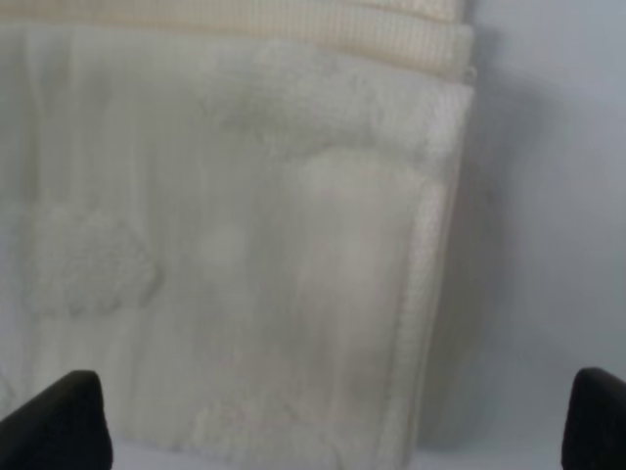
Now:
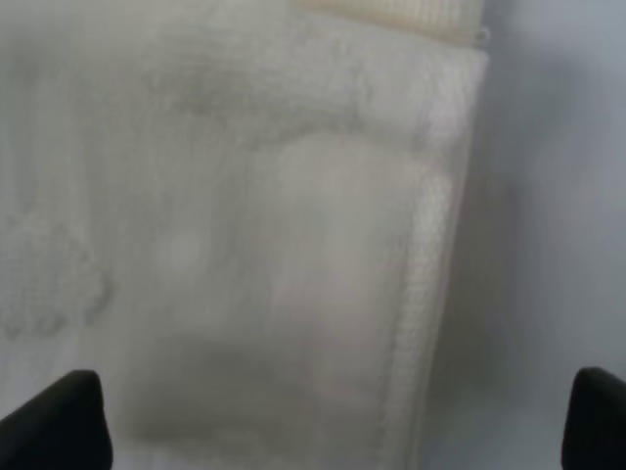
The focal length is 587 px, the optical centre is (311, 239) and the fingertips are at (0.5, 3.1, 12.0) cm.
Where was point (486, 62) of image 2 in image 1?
[472, 94]
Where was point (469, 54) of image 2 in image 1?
[458, 88]
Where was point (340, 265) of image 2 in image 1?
[351, 256]
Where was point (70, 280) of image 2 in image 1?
[128, 267]
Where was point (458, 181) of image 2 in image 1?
[450, 189]
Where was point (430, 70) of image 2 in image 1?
[428, 99]
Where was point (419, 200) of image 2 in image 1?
[418, 204]
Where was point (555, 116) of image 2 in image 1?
[532, 135]
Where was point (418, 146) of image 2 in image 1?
[418, 159]
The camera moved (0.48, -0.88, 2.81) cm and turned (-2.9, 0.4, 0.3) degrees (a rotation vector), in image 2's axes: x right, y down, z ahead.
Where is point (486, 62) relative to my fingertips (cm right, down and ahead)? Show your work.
Same point in image 1: (472, 94)
Lens distortion: small
Corrected for the turn = (472, 94) rotated by (2.9, -0.4, -0.3) degrees = (469, 62)
Parallax in x = 469 - 486 = -17 px
Pixels from centre = 469 - 311 = 158 px
Depth = (focal length * move right - pixels from centre * move ahead) / parallax = (587 * 0.48 - 158 * 2.81) / (-17) = (281.76 - 443.98) / (-17) = -162.22 / (-17) = 9.5 cm
Right of the camera = (x - centre x) * depth / focal length = (486 - 311) * 9.5 / 587 = 2.8 cm
Down from the camera = (y - centre y) * depth / focal length = (62 - 239) * 9.5 / 587 = -2.9 cm
Offset = (right, down, depth) - fingertips = (2.8, -2.9, 9.5) - (0.5, 3.1, 12.0) = (2.3, -6.0, -2.5) cm
Between the fingers? no
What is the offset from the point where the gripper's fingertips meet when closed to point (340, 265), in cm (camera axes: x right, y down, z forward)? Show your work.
Same point in image 1: (351, 256)
Lens distortion: small
Corrected for the turn = (351, 256) rotated by (2.9, -0.4, -0.3) degrees = (347, 226)
Parallax in y = 226 - 265 = -39 px
Pixels from centre = 226 - 239 = -13 px
Depth = (focal length * move down - pixels from centre * move ahead) / parallax = (587 * (-0.88) - (-13) * 2.81) / (-39) = (-516.56 - (-36.53)) / (-39) = -480.03 / (-39) = 12.3 cm
Right of the camera = (x - centre x) * depth / focal length = (340 - 311) * 12.3 / 587 = 0.6 cm
Down from the camera = (y - centre y) * depth / focal length = (265 - 239) * 12.3 / 587 = 0.5 cm
Offset = (right, down, depth) - fingertips = (0.6, 0.5, 12.3) - (0.5, 3.1, 12.0) = (0.1, -2.6, 0.3) cm
Between the fingers? no
